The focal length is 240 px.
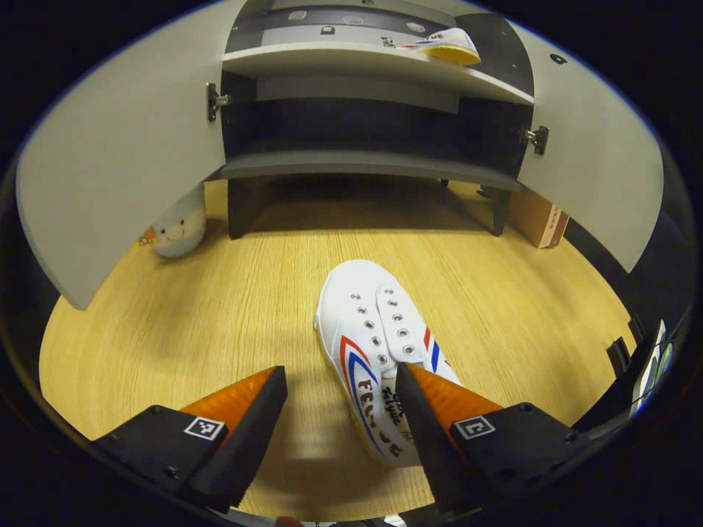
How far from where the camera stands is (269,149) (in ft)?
1.047

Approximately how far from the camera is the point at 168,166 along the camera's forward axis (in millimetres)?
145

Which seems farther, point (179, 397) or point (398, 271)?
point (398, 271)

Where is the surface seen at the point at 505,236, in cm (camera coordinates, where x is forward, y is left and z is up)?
(40.4, -31.7, 6.3)

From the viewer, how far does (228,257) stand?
0.308m

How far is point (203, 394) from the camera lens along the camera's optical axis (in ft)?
0.505

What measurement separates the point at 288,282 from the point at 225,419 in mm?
215

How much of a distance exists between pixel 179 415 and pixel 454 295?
0.301 metres

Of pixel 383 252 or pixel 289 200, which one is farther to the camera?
pixel 289 200

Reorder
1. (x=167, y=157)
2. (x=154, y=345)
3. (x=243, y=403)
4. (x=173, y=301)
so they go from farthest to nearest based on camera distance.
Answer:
1. (x=173, y=301)
2. (x=154, y=345)
3. (x=167, y=157)
4. (x=243, y=403)

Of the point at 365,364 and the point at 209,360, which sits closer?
the point at 365,364

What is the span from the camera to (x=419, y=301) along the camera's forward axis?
0.870 feet

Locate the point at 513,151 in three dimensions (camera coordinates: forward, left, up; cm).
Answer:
(31.1, -30.7, 23.6)

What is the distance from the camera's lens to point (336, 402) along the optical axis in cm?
17.1

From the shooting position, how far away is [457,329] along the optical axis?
0.772 ft

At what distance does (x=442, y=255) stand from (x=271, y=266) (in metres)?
0.250

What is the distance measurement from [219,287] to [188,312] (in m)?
0.055

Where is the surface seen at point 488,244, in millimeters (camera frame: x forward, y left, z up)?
(375, -249, 39)

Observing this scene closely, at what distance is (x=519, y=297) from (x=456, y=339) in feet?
0.480

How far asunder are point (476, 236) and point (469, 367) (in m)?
0.284

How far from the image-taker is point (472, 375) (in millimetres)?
190

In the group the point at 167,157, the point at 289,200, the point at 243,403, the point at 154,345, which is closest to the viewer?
the point at 243,403

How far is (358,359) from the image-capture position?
156 mm
